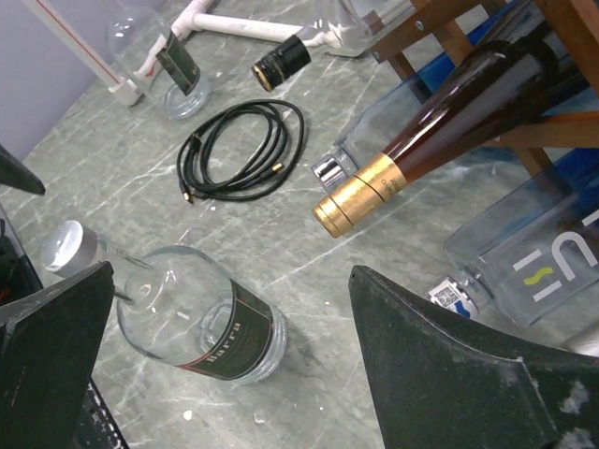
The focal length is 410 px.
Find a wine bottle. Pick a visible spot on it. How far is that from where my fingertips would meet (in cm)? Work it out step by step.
Where the fingertips would meet: pixel (229, 273), depth ≈ 14.9 cm
Wine bottle: pixel (197, 323), depth ≈ 30.1 cm
Forward = object depth - fingertip depth = 30.1 - 14.9 = 15.2 cm
Right of the fingertips ≈ -2.9 cm
Down from the fingertips ≈ 5.6 cm
Total distance = √(forward² + right² + down²) = √(15.2² + (-2.9)² + 5.6²) = 16.5 cm
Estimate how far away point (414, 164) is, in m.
0.266
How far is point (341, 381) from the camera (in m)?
0.361
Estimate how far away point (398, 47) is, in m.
0.354
